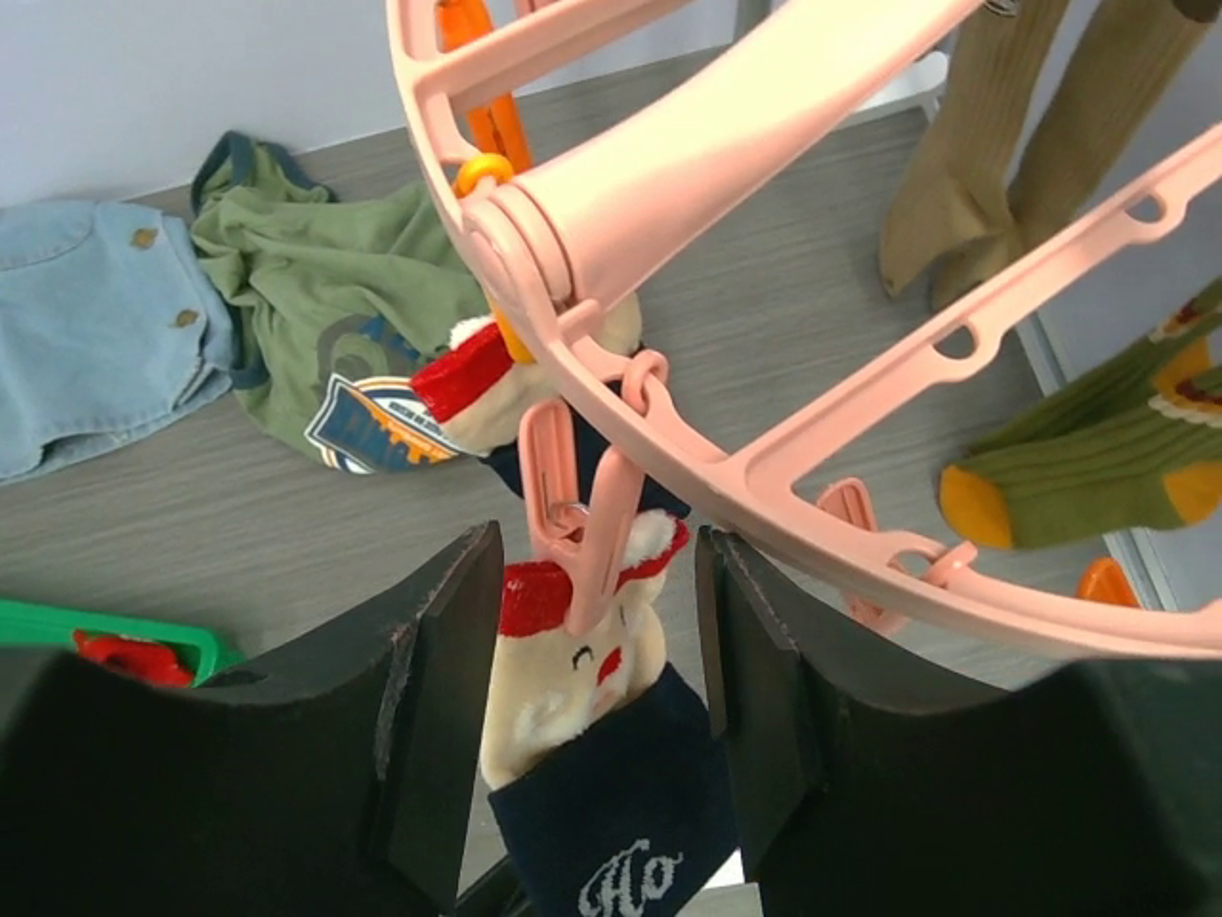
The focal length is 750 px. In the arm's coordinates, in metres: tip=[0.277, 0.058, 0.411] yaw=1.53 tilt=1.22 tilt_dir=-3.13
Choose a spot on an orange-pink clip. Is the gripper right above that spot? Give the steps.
Orange-pink clip: at (575, 535)
Going straight down, the gripper lands at: (612, 565)
Error right in the image ~ -0.010 m
Error up in the image ~ 0.009 m
Image right, in the arm's axes = (cos(yaw), sin(yaw)) = (cos(1.53), sin(1.53)) = (0.041, 0.999)
Image up, in the arm's axes = (-sin(yaw), cos(yaw)) = (-0.999, 0.041)
Move = error right * image right + error up * image up = -0.010 * (0.041, 0.999) + 0.009 * (-0.999, 0.041) = (-0.009, -0.010) m
Goal = tip + move = (0.277, 0.058) + (-0.009, -0.010) = (0.268, 0.048) m
Length of the move = sqrt((-0.009)**2 + (-0.010)**2) = 0.013 m
Lined up (within 0.02 m)? 0.013 < 0.02, so yes
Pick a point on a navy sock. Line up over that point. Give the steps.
Navy sock: at (617, 826)
Going straight down, the gripper lands at: (612, 565)
Error right in the image ~ -0.006 m
Error up in the image ~ -0.059 m
Image right, in the arm's axes = (cos(yaw), sin(yaw)) = (cos(1.53), sin(1.53)) = (0.041, 0.999)
Image up, in the arm's axes = (-sin(yaw), cos(yaw)) = (-0.999, 0.041)
Move = error right * image right + error up * image up = -0.006 * (0.041, 0.999) + (-0.059) * (-0.999, 0.041) = (0.059, -0.008) m
Goal = tip + move = (0.277, 0.058) + (0.059, -0.008) = (0.336, 0.050) m
Length of the move = sqrt(0.059**2 + (-0.008)**2) = 0.060 m
Already lined up (within 0.02 m)? 0.060 >= 0.02, so no
